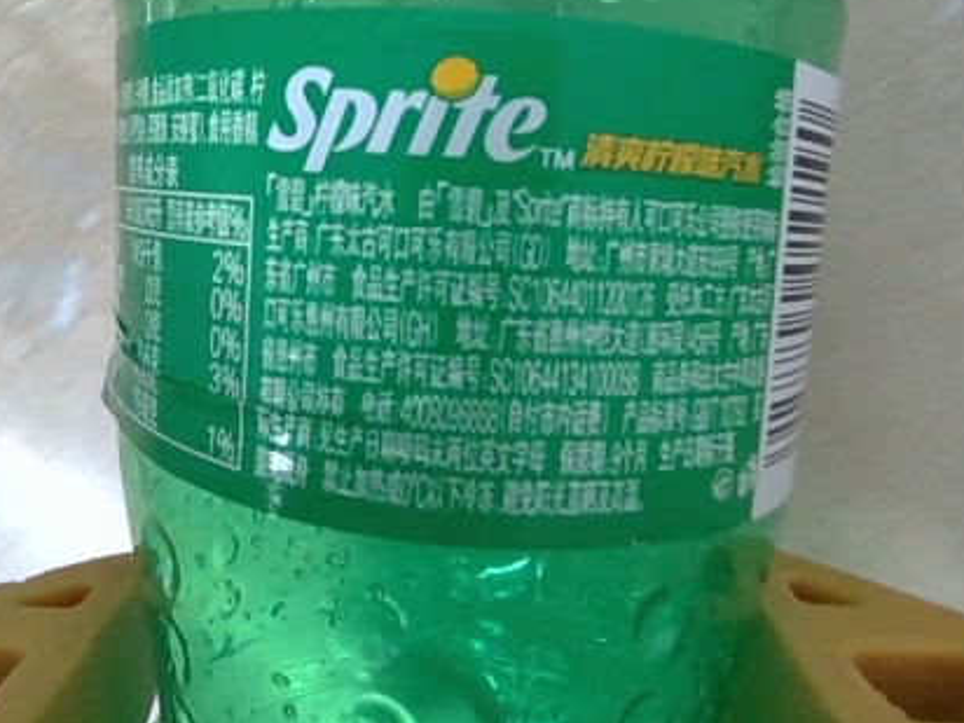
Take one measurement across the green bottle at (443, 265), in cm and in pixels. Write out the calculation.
True size ≈ 5.1 cm
Edge pixels: (120, 254), (814, 278)
Apparent size = √((814 − 120)² + (278 − 254)²) = 694 px
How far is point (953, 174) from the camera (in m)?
0.104
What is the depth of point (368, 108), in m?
0.056
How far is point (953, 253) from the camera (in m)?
0.104
